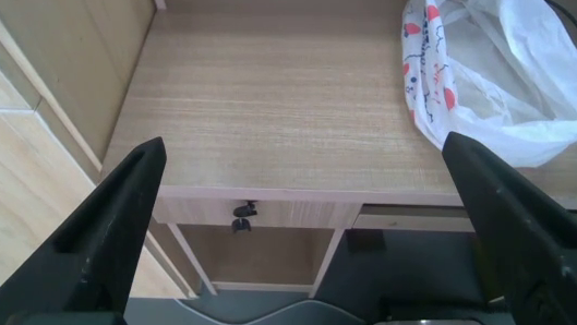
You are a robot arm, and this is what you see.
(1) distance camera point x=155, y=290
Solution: 0.866 metres
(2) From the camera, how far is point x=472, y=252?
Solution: 1.115 metres
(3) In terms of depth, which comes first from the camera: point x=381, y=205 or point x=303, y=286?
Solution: Point x=381, y=205
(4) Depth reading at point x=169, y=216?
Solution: 0.498 metres
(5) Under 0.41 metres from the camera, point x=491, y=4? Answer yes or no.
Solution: No
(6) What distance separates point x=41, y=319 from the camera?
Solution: 0.062 metres
